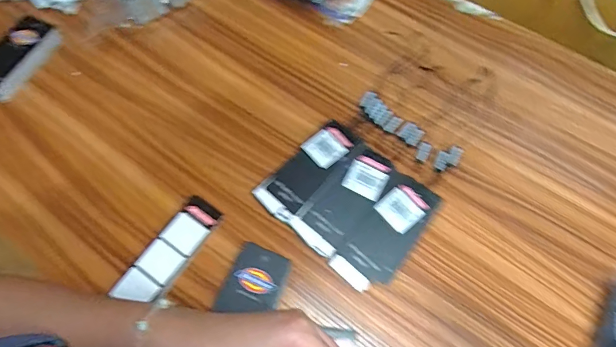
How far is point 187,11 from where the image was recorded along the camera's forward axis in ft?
1.730

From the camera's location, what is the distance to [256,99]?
0.477 meters

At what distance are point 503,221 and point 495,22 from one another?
0.277 meters

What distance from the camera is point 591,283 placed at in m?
0.381

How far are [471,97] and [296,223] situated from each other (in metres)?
0.259

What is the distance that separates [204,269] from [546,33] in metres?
0.529

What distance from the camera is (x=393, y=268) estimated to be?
0.385 meters

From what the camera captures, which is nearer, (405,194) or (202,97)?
(405,194)

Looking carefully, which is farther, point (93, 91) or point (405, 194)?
point (93, 91)

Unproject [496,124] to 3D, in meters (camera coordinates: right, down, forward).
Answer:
(0.219, -0.057, 0.458)

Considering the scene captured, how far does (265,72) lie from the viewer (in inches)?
19.20

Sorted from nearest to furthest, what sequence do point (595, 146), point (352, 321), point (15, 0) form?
1. point (352, 321)
2. point (595, 146)
3. point (15, 0)

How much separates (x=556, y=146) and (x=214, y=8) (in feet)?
1.472

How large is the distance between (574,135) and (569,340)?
0.749 feet

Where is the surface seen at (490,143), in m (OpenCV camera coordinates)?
(0.208, -0.034, 0.451)

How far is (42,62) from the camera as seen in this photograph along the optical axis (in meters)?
0.483

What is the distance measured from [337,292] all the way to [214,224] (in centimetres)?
13.7

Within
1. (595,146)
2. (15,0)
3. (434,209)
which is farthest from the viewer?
(15,0)

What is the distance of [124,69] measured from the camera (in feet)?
1.636

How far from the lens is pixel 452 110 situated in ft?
1.528

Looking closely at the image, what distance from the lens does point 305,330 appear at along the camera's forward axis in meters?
0.262

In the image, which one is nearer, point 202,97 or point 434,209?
point 434,209

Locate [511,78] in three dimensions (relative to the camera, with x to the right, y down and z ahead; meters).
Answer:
(0.247, -0.114, 0.480)
